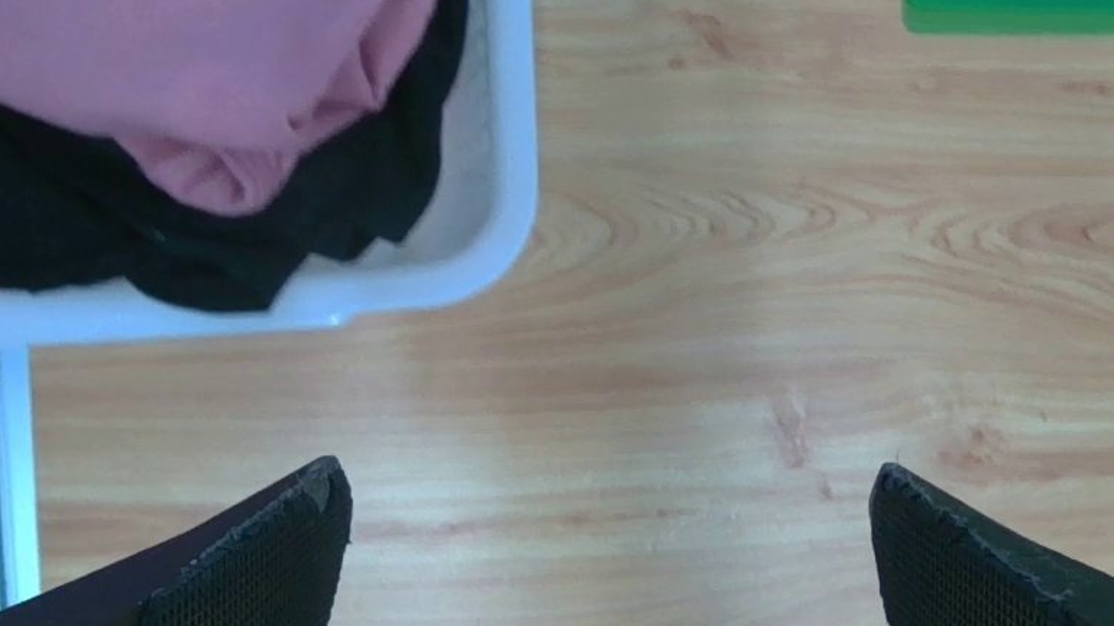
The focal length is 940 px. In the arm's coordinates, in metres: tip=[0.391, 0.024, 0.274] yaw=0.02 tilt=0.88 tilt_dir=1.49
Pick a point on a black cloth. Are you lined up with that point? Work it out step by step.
Black cloth: pixel (15, 197)
Where the gripper would land if lowered vertically: (537, 400)
Gap right in the picture ≈ -0.160 m
Gap up in the picture ≈ 0.063 m
Picture right, in the arm's axes = (cos(yaw), sin(yaw)) = (cos(0.02), sin(0.02)) = (1.000, 0.020)
Picture up, in the arm's axes = (-sin(yaw), cos(yaw)) = (-0.020, 1.000)
Move = gap right × picture right + gap up × picture up = -0.160 × (1.000, 0.020) + 0.063 × (-0.020, 1.000) = (-0.161, 0.060) m
Target = tip + move = (0.391, 0.024) + (-0.161, 0.060) = (0.230, 0.084) m
Distance to move = √((-0.161)² + 0.060²) = 0.172 m
Lined up (within 0.02 m)? 0.172 ≥ 0.02, so no
